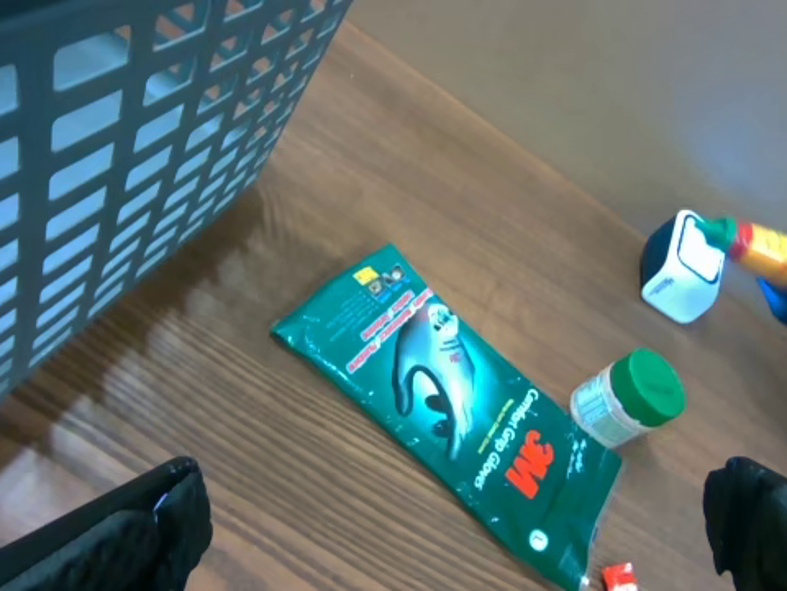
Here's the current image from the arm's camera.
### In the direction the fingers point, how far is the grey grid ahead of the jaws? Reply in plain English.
Still 0.128 m.

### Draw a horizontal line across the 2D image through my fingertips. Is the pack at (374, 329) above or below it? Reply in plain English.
In the 2D image, the pack at (374, 329) is above the fingertips.

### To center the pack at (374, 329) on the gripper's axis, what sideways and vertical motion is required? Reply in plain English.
To line the gripper up with the pack at (374, 329) in its own frame, it should move 0.071 m to the left and 0.132 m down.

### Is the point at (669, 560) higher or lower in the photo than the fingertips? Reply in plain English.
In the photo, the point at (669, 560) appears lower than the fingertips.

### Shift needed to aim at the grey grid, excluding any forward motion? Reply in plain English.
Move 0.158 m to the left and 0.008 m up to align with the grey grid.

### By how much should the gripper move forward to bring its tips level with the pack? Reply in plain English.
Still 0.288 m.

